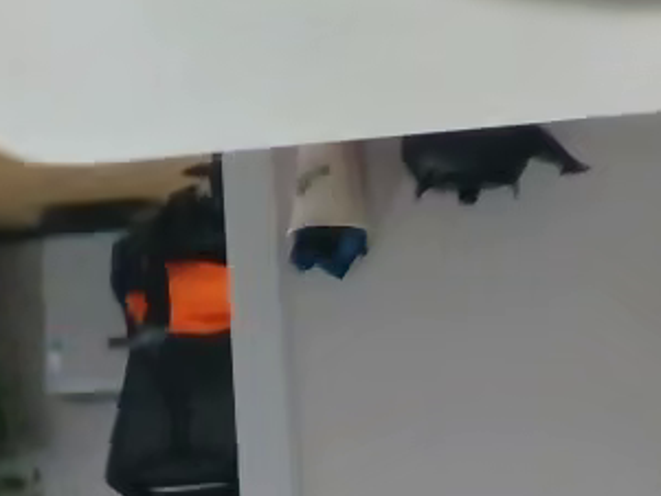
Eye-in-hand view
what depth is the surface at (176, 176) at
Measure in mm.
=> 4411 millimetres
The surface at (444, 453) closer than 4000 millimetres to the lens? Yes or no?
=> yes
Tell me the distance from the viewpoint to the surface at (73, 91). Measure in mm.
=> 544 millimetres
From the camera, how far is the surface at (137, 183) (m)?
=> 4.588 metres
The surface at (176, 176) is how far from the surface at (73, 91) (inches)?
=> 153.2 inches
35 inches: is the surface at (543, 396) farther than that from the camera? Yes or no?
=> yes
